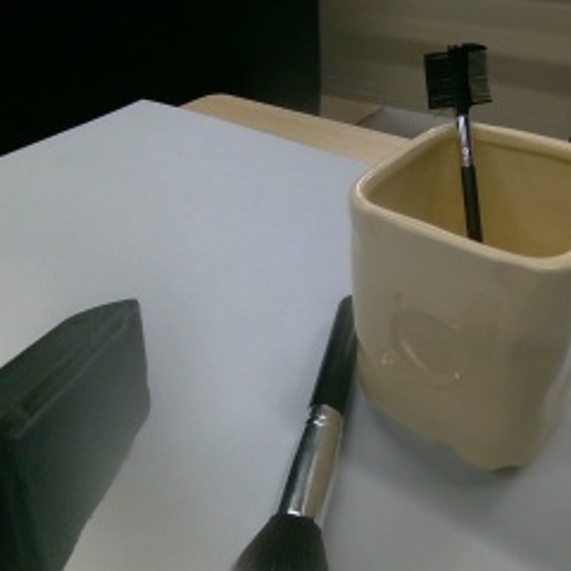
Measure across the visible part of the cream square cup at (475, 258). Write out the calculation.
Actual size ≈ 12.7 cm
Opposite edges: (422, 435), (513, 132)
Size in pixels = sqrt((513 - 422)^2 + (435 - 132)^2) = 316 px
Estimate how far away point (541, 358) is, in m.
0.16
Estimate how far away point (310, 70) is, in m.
1.33
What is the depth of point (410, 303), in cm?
17.3
